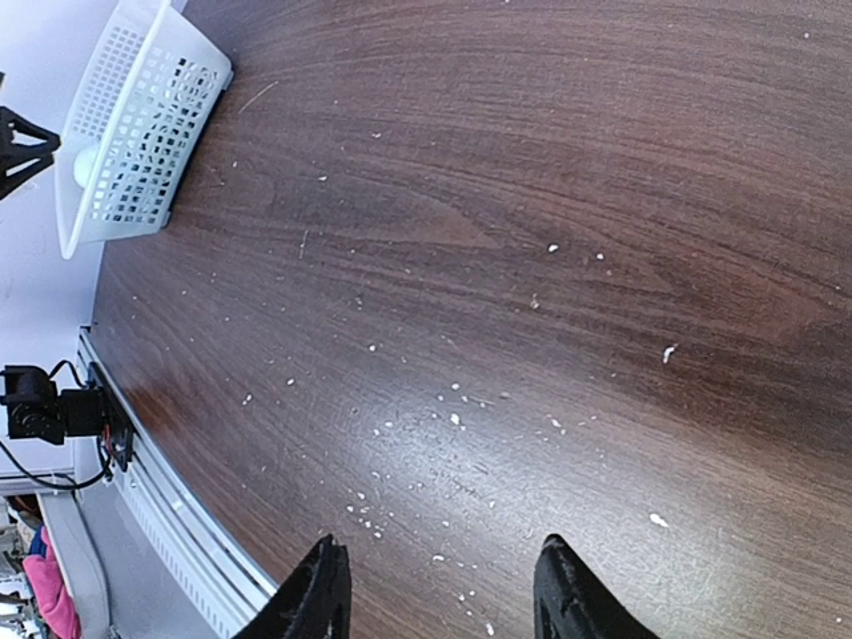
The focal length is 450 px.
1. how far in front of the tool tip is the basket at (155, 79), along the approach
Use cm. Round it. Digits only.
29
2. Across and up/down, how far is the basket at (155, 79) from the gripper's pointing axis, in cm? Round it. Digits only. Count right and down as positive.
-24, -15
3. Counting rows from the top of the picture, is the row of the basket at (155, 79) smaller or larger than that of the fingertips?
smaller
